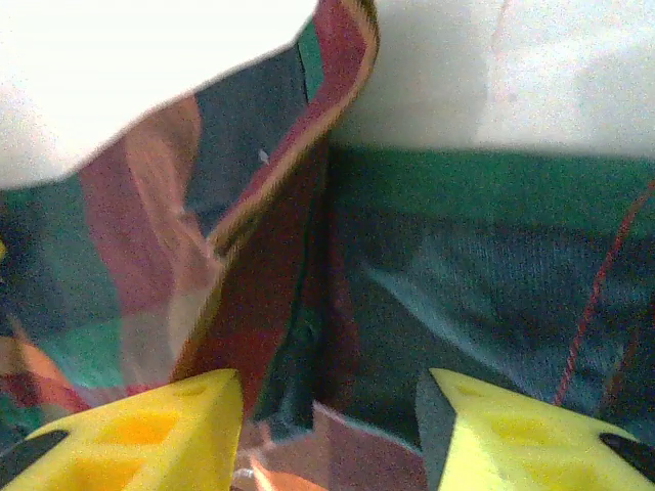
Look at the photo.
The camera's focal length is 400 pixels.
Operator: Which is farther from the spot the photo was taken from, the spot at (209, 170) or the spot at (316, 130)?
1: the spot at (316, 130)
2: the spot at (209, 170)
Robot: 2
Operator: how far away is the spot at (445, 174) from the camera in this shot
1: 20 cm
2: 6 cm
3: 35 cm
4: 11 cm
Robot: 4
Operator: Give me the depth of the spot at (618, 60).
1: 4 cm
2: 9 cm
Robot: 2
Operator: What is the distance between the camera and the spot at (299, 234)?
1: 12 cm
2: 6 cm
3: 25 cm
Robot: 1
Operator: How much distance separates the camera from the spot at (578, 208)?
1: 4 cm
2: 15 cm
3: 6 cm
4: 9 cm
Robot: 4
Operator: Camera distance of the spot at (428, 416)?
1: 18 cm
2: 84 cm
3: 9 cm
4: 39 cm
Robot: 3
